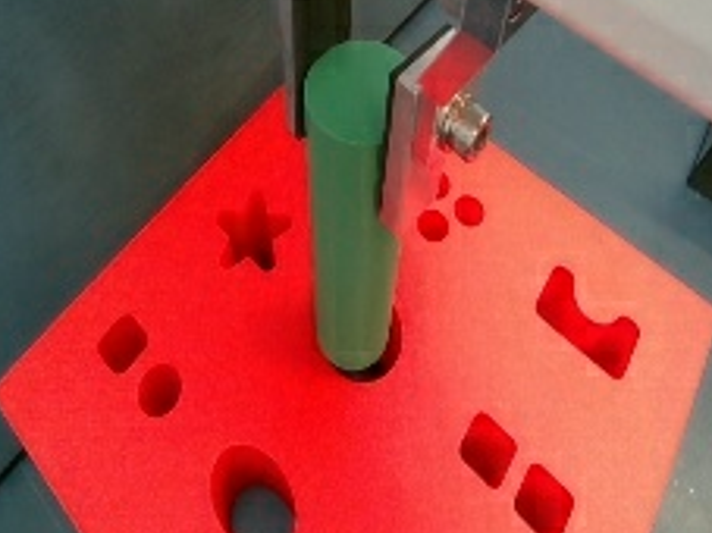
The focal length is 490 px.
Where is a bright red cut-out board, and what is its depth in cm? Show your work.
Location: (497, 490)
Edge pixels: (67, 313), (657, 507)
Size in the image = sqrt((657 - 67)**2 + (507 - 313)**2) = 621 px
Real size ~ 25.1 cm
Depth = focal length * real size / size in the image = 490 * 25.1 / 621 = 19.8 cm
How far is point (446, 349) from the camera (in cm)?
21.3
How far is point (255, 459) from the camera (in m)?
0.205
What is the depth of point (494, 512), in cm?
18.5
